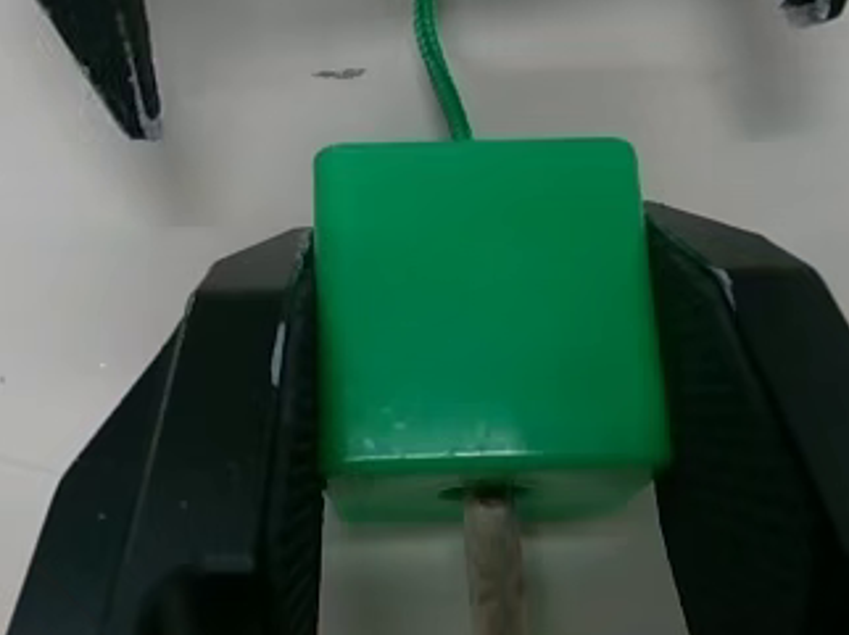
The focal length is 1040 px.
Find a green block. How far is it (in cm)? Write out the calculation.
Position in the image: (483, 264)
Edges: (485, 144), (496, 486)
Size in the image = √((496 − 485)² + (486 − 144)²) = 342 px
Real size ≈ 2.8 cm
Depth = focal length × real size ÷ size in the image = 1040 × 2.8 ÷ 342 = 8.5 cm
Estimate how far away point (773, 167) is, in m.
0.114
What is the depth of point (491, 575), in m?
0.090
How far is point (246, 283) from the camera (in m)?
0.078
